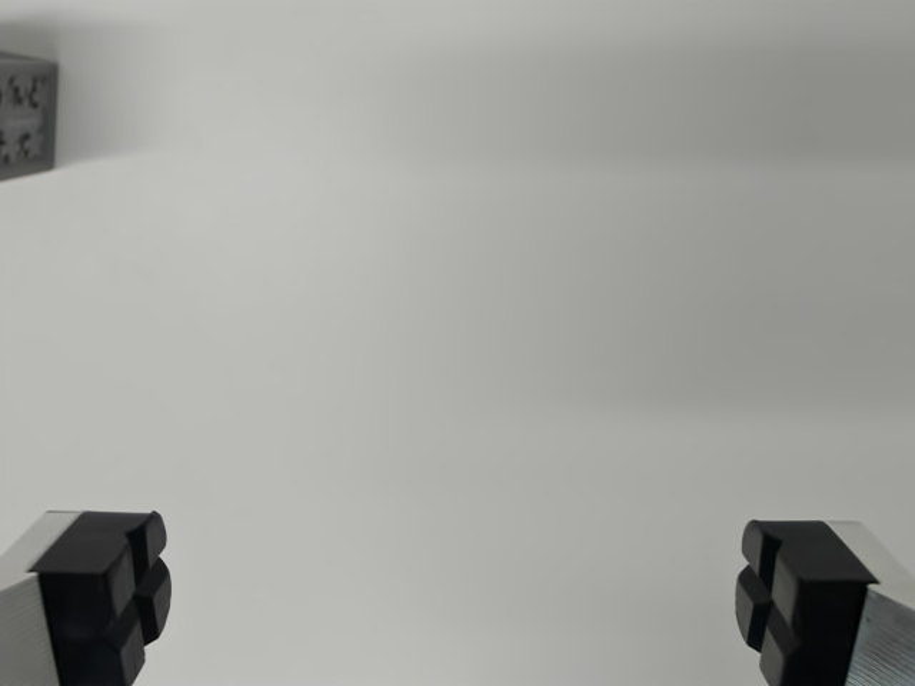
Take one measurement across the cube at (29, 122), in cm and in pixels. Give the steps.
Physical span ≈ 5.3 cm
Edges: (29, 57), (29, 173)
Span in pixels = 173 − 57 = 116 px
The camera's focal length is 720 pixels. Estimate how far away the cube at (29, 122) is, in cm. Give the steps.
Distance = focal length × physical span / span in pixels = 720 × 5.3 / 116 = 32.9 cm
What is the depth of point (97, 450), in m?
0.422
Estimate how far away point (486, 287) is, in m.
0.383
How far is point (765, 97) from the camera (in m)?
0.349
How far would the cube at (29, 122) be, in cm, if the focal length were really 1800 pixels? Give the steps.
Distance = focal length × physical span / span in pixels = 1800 × 5.3 / 116 = 82.2 cm
